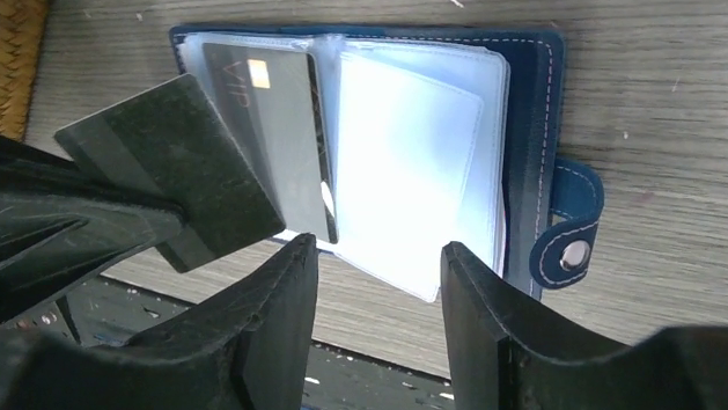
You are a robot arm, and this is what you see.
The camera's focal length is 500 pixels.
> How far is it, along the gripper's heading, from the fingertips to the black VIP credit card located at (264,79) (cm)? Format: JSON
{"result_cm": 7.3}
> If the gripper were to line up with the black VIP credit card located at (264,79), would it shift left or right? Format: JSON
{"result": "left"}
